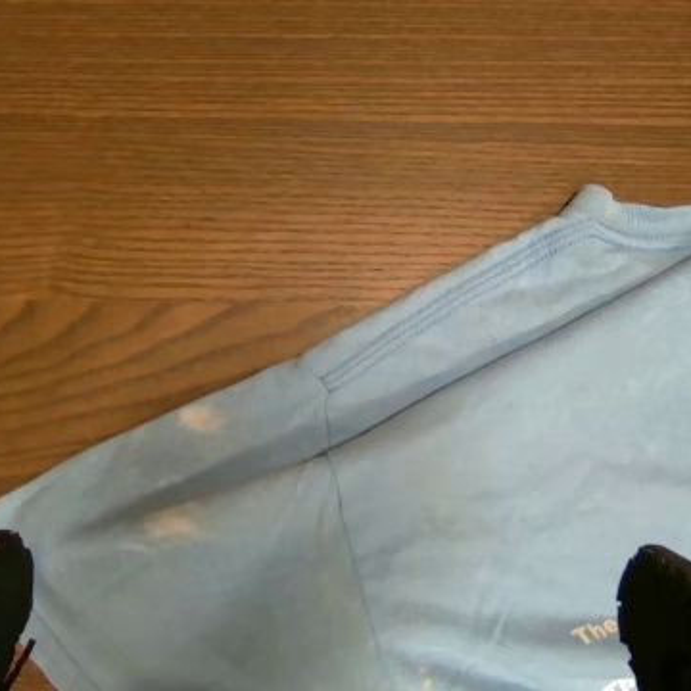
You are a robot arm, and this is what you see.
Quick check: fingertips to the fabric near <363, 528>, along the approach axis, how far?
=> about 14.6cm
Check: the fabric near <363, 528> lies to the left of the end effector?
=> no
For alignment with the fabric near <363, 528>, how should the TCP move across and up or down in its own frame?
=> right 1.5cm, down 12.5cm
